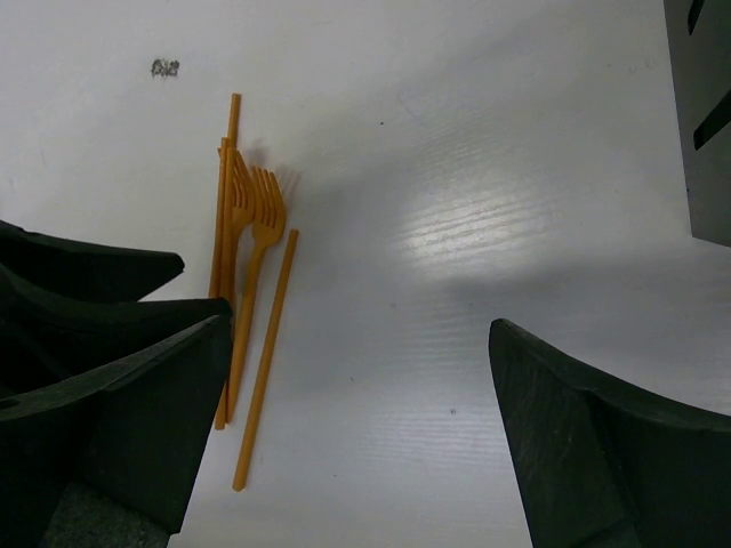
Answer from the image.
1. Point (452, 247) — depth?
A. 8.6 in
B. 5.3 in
A
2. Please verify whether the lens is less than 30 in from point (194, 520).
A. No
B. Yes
B
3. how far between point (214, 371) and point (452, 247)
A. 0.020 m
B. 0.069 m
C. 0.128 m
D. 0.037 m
C
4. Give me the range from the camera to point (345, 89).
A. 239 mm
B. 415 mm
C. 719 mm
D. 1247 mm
A
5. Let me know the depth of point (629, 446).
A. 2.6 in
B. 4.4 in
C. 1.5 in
A
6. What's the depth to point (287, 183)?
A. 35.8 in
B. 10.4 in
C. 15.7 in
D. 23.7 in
B
